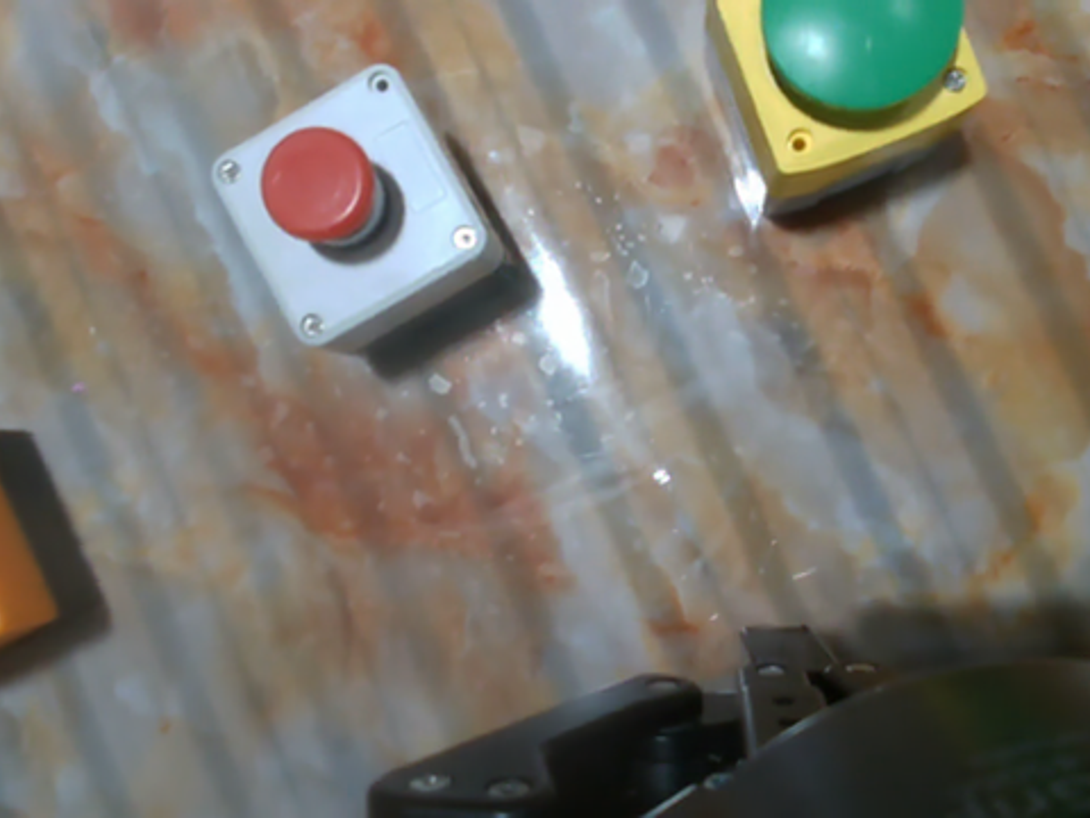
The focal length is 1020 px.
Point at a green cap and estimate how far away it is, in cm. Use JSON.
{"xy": [861, 53], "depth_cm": 30.9}
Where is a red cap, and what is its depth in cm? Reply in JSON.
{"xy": [316, 180], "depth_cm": 31.0}
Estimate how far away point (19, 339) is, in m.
0.417
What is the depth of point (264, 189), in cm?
31.2
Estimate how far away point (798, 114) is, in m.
0.330
